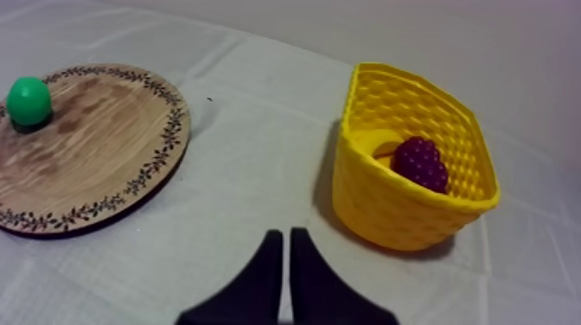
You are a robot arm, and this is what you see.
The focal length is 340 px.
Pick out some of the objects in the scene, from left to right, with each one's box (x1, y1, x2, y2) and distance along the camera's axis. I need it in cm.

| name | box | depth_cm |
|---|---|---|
| round wooden board | [0, 64, 190, 236] | 35.4 |
| green ball | [7, 77, 52, 126] | 29.6 |
| yellow basket | [333, 63, 500, 251] | 44.7 |
| purple toy berry | [393, 137, 448, 194] | 39.3 |

